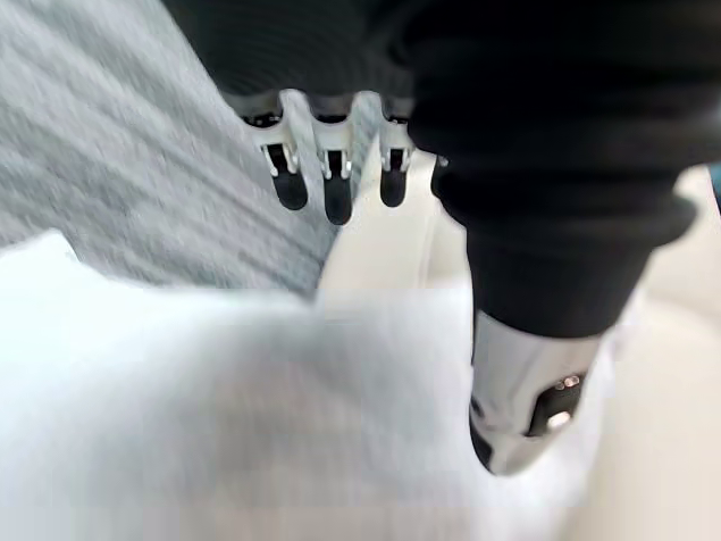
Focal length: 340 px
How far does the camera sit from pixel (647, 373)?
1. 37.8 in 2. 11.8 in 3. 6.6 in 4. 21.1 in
3.
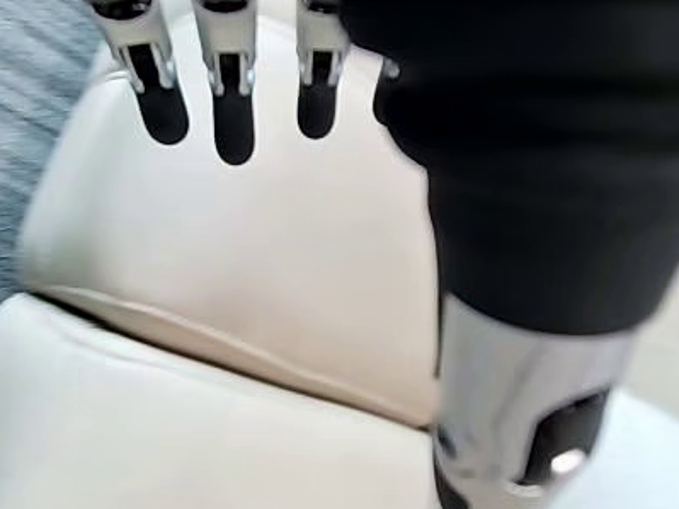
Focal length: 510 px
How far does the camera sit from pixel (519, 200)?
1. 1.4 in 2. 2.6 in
2.
